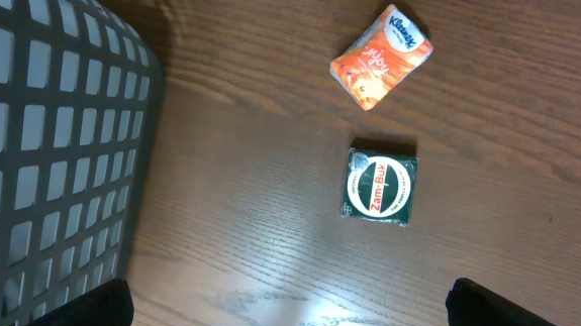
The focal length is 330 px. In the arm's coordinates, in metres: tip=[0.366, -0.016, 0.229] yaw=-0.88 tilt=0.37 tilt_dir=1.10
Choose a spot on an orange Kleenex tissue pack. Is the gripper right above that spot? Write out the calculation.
Orange Kleenex tissue pack: pixel (382, 58)
Going straight down, the gripper lands at: (321, 187)
Gap right in the picture ≈ 0.049 m
Gap up in the picture ≈ 0.115 m
Picture right, in the arm's axes = (cos(yaw), sin(yaw)) = (cos(-0.88), sin(-0.88)) = (0.637, -0.771)
Picture up, in the arm's axes = (-sin(yaw), cos(yaw)) = (0.771, 0.637)
Move = gap right × picture right + gap up × picture up = 0.049 × (0.637, -0.771) + 0.115 × (0.771, 0.637) = (0.120, 0.035) m
Target = tip + move = (0.366, -0.016) + (0.120, 0.035) = (0.486, 0.019) m
Distance to move = √(0.120² + 0.035²) = 0.125 m
Lined up (within 0.02 m)? 0.125 ≥ 0.02, so no
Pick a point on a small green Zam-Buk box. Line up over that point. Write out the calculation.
Small green Zam-Buk box: pixel (380, 186)
Going straight down, the gripper lands at: (321, 187)
Gap right in the picture ≈ 0.054 m
Gap up in the picture ≈ 0.006 m
Picture right, in the arm's axes = (cos(yaw), sin(yaw)) = (cos(-0.88), sin(-0.88)) = (0.637, -0.771)
Picture up, in the arm's axes = (-sin(yaw), cos(yaw)) = (0.771, 0.637)
Move = gap right × picture right + gap up × picture up = 0.054 × (0.637, -0.771) + 0.006 × (0.771, 0.637) = (0.039, -0.038) m
Target = tip + move = (0.366, -0.016) + (0.039, -0.038) = (0.405, -0.054) m
Distance to move = √(0.039² + (-0.038)²) = 0.054 m
Lined up to begin with (within 0.02 m)? 0.054 ≥ 0.02, so no
